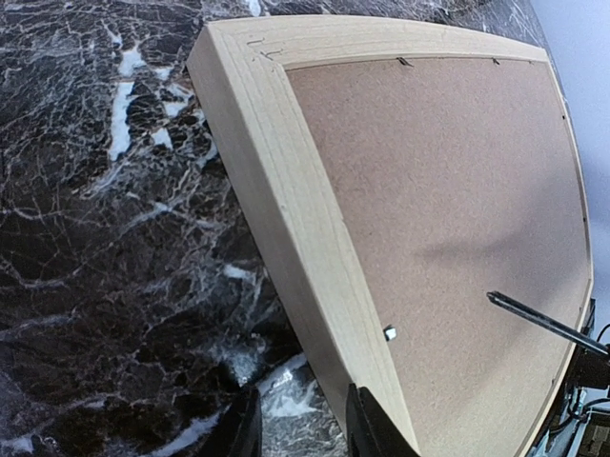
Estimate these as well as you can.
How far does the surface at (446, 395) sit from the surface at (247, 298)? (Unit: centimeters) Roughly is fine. 11cm.
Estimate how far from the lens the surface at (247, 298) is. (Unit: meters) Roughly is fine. 0.10m.
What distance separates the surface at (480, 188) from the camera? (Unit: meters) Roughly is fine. 0.15m.
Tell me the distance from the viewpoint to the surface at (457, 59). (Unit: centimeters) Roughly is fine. 15cm.
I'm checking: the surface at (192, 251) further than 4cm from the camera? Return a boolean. True
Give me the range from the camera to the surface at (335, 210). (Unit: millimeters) 93mm.
